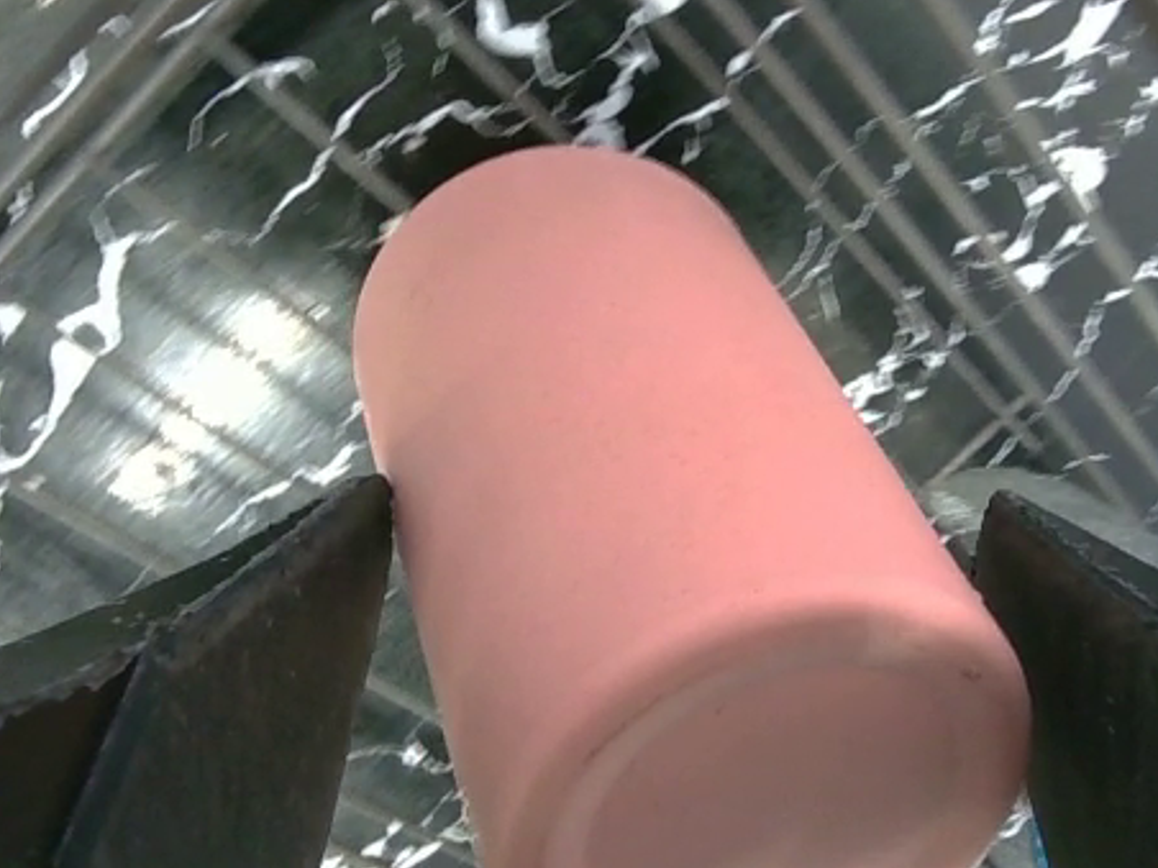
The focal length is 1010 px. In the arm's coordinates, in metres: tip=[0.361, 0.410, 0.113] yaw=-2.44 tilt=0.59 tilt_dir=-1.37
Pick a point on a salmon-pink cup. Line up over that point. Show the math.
Salmon-pink cup: at (733, 697)
Going straight down, the gripper lands at: (677, 507)
Error right in the picture ≈ -0.010 m, after correcting for the viewing angle (in raw pixels, the point is right of the landing spot)
Error up in the picture ≈ 0.006 m, after correcting for the viewing angle (in raw pixels, the point is below the landing spot)
Picture right, in the arm's axes = (cos(yaw), sin(yaw)) = (cos(-2.44), sin(-2.44)) = (-0.764, -0.645)
Picture up, in the arm's axes = (-sin(yaw), cos(yaw)) = (0.645, -0.764)
Move = error right × picture right + error up × picture up = -0.010 × (-0.764, -0.645) + 0.006 × (0.645, -0.764) = (0.012, 0.002) m
New position = tip + move = (0.361, 0.410) + (0.012, 0.002) = (0.373, 0.412) m
Length of the move = √(0.012² + 0.002²) = 0.012 m
Already lined up (within 0.02 m)? 0.012 < 0.02, so yes
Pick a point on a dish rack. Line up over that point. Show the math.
Dish rack: at (157, 34)
Going straight down, the gripper lands at: (677, 507)
Error right in the picture ≈ -0.074 m
Error up in the picture ≈ 0.065 m
Picture right, in the arm's axes = (cos(yaw), sin(yaw)) = (cos(-2.44), sin(-2.44)) = (-0.764, -0.645)
Picture up, in the arm's axes = (-sin(yaw), cos(yaw)) = (0.645, -0.764)
Move = error right × picture right + error up × picture up = -0.074 × (-0.764, -0.645) + 0.065 × (0.645, -0.764) = (0.098, -0.002) m
New position = tip + move = (0.361, 0.410) + (0.098, -0.002) = (0.459, 0.408) m
Length of the move = √(0.098² + (-0.002)²) = 0.098 m
Already lined up (within 0.02 m)? 0.098 ≥ 0.02, so no
